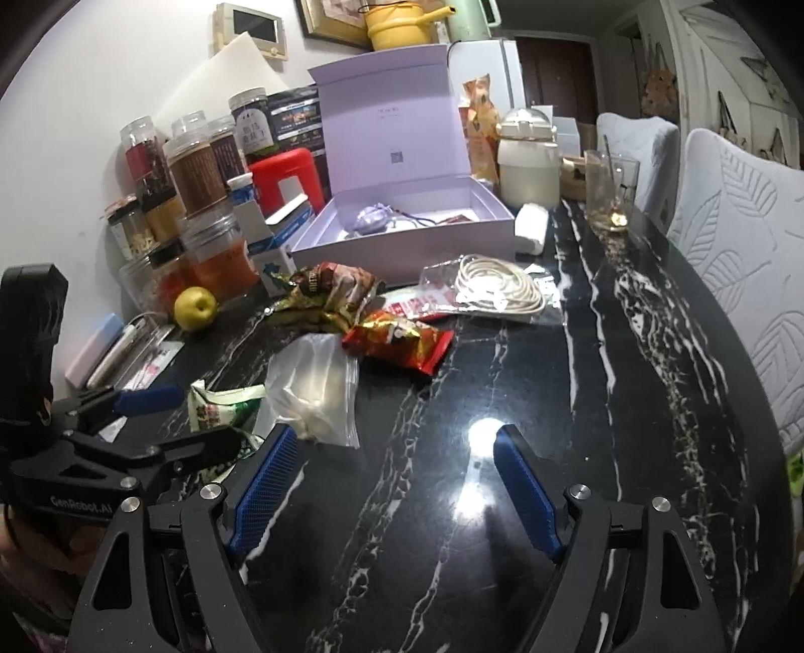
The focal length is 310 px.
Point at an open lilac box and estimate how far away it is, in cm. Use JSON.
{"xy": [402, 246], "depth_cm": 27.9}
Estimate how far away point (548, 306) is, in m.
0.24
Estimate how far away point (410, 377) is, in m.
0.21
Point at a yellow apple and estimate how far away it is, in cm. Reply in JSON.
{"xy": [196, 306], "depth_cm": 29.5}
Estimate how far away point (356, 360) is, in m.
0.20
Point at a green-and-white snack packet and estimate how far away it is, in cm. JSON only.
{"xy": [220, 407], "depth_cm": 16.2}
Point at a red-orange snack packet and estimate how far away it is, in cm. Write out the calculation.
Pixel: (402, 342)
Edge pixels: (353, 327), (445, 354)
Apparent size = sqrt((445 - 353)^2 + (354 - 327)^2) = 96 px
True size ≈ 6.6 cm
Distance = focal length * true size / apparent size = 310 * 6.6 / 96 = 21.3 cm
